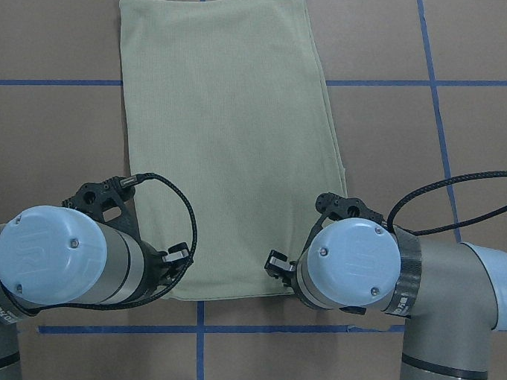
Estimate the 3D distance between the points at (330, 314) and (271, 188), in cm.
20.5
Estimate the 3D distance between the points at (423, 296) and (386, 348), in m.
0.322
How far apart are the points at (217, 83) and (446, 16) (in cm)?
44.2
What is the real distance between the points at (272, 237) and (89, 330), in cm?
30.1
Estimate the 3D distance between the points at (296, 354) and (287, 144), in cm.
32.0
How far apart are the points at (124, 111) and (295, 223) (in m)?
0.333
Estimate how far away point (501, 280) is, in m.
0.468
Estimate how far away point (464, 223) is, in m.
0.821
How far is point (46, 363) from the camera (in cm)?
73.8
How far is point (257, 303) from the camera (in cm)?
76.8
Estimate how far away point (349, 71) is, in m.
0.905
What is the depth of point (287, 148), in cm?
85.1
